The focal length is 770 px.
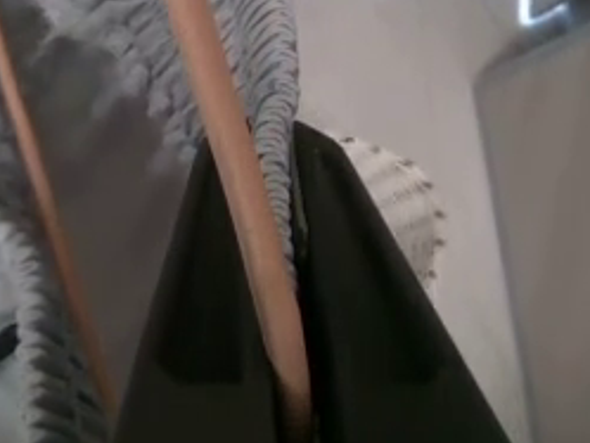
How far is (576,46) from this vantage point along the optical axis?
4.603ft

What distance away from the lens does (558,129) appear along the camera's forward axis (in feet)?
4.674

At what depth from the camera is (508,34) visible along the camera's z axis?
64.22 inches

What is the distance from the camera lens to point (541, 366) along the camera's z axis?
142.5cm

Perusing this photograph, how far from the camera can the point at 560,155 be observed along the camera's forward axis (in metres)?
1.417

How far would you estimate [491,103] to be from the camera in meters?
1.553

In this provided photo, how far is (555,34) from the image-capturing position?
1617mm
